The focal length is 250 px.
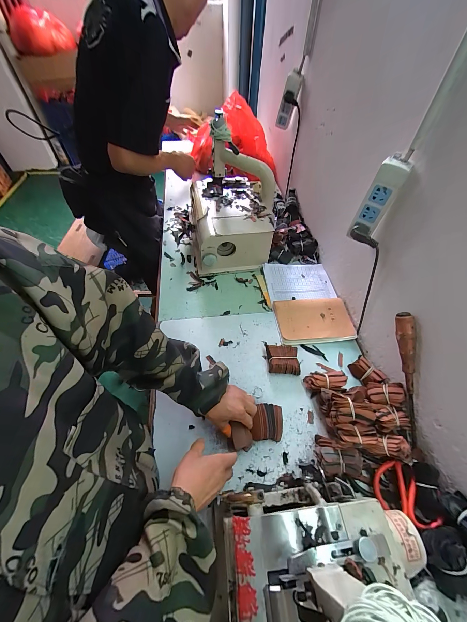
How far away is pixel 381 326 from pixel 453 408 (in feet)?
0.709

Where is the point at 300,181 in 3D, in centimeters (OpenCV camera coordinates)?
(27.9, -54.2, 102.6)

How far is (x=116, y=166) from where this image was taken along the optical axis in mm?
644

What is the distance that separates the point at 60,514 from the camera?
0.215m

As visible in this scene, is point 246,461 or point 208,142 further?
point 208,142

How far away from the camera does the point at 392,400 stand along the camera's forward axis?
0.515 metres

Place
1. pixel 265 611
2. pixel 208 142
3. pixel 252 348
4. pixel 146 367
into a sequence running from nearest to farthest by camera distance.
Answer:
pixel 265 611
pixel 146 367
pixel 252 348
pixel 208 142

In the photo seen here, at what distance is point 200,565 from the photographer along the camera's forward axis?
0.948 feet

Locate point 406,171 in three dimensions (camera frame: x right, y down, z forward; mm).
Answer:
(316, -255, 448)

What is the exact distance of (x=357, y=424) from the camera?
48.5 cm

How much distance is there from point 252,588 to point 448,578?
12.03 inches

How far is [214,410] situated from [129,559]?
0.231 metres

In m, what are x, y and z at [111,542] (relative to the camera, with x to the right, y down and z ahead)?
(-0.133, 0.252, 0.266)

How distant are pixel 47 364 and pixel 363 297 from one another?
0.672 metres

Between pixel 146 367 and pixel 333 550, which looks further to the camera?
pixel 146 367

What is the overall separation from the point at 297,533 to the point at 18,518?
1.038 feet

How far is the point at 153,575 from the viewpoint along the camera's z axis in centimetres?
25.0

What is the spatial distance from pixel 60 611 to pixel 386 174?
714 millimetres

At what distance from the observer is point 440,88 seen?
1.252 ft

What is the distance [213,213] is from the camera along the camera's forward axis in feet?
2.507

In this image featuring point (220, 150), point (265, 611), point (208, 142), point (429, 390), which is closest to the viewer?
point (265, 611)

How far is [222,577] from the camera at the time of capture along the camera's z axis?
0.390m

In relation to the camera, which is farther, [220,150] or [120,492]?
[220,150]
